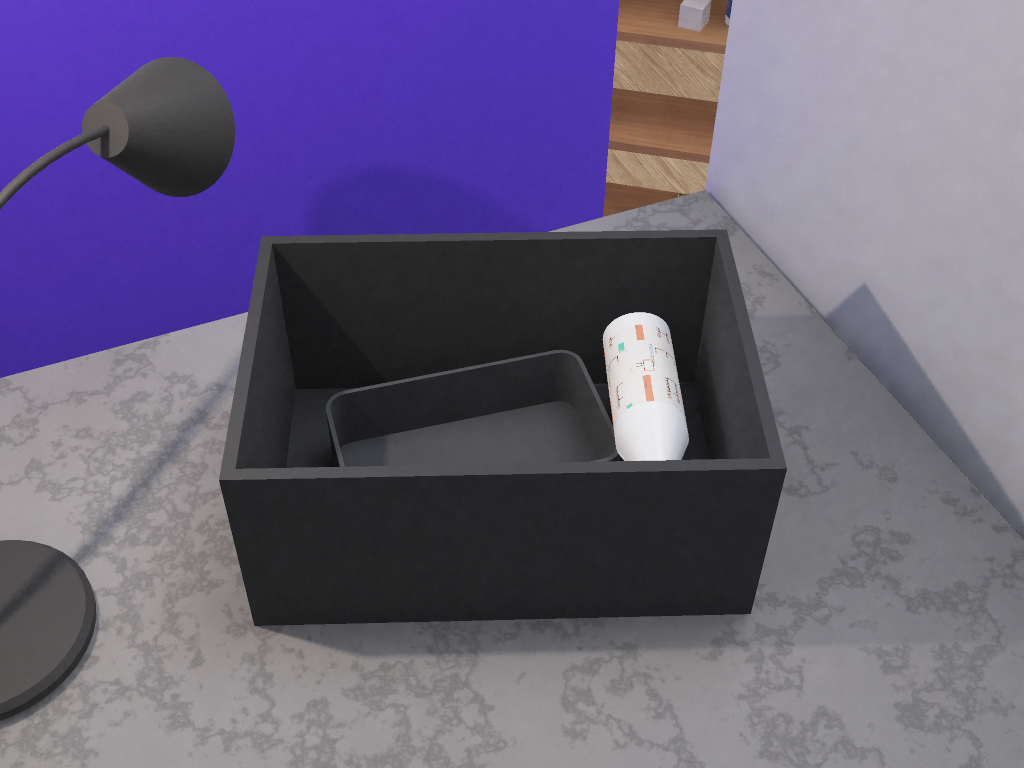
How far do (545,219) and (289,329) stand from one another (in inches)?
24.21

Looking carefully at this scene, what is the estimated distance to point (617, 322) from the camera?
1032mm

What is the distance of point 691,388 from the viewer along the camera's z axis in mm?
1125

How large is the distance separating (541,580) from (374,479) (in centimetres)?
16.4

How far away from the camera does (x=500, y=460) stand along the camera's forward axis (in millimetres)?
1058

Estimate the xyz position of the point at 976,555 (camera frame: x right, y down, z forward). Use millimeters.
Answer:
(373, 138, 998)

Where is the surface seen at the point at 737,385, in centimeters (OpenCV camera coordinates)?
(17.1, 0.1, 94.3)

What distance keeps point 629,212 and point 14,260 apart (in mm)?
661

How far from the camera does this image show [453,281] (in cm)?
103.7

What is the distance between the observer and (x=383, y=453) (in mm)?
1062

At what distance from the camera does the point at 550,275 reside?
3.397 ft

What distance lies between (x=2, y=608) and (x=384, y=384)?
0.34m

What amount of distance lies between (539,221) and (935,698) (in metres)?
0.87

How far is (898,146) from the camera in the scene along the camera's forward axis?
1.03 meters

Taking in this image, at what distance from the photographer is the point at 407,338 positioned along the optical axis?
1081mm

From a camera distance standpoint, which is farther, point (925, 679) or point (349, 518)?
point (925, 679)

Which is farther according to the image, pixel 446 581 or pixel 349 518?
pixel 446 581

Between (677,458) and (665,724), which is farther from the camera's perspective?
(677,458)

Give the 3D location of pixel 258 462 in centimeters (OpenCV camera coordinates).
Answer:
(-18.8, 5.8, 92.1)

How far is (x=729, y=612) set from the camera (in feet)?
3.13

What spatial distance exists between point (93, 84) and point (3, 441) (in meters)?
0.39
